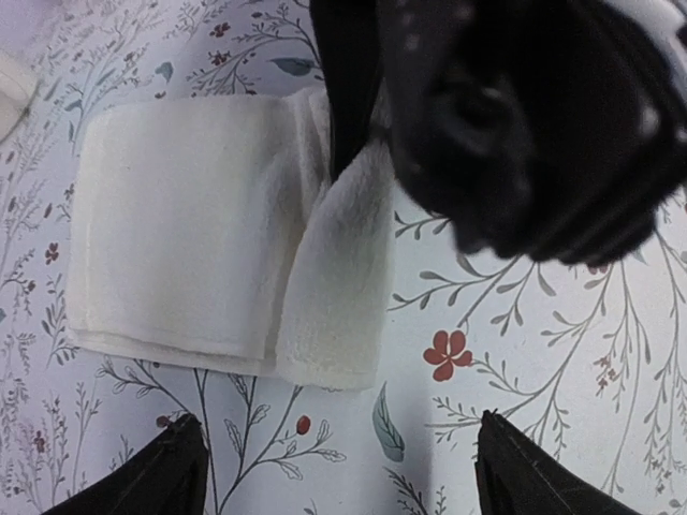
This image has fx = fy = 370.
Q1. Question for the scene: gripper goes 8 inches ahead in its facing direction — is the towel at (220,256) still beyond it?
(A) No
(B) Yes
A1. A

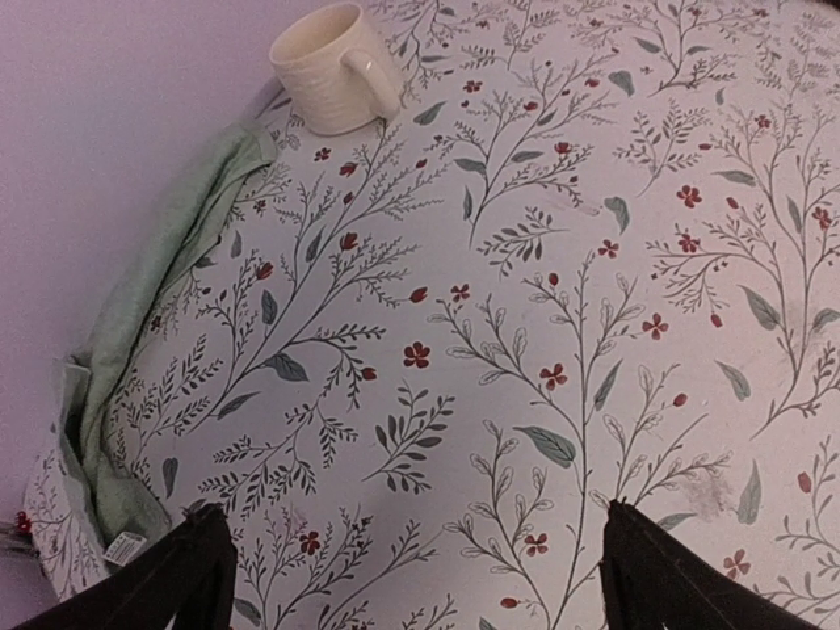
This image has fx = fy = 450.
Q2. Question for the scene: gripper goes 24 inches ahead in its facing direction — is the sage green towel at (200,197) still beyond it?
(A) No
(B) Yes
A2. A

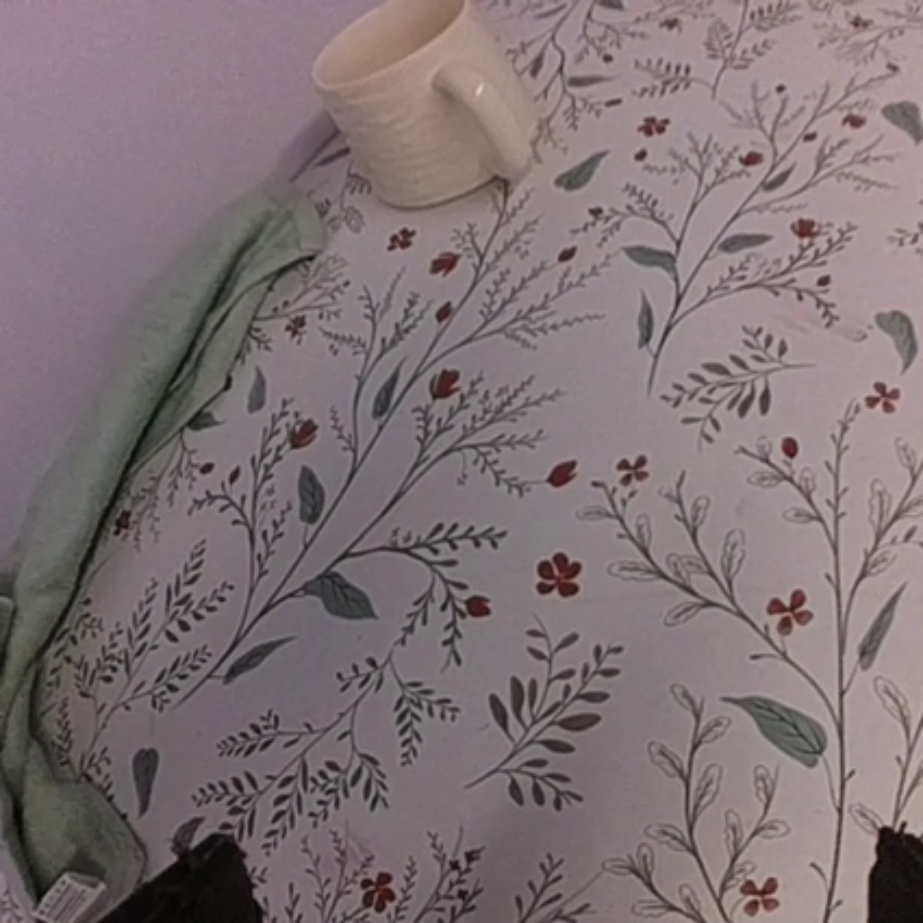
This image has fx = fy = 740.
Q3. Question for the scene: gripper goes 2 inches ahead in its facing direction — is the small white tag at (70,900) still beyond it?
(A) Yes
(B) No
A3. A

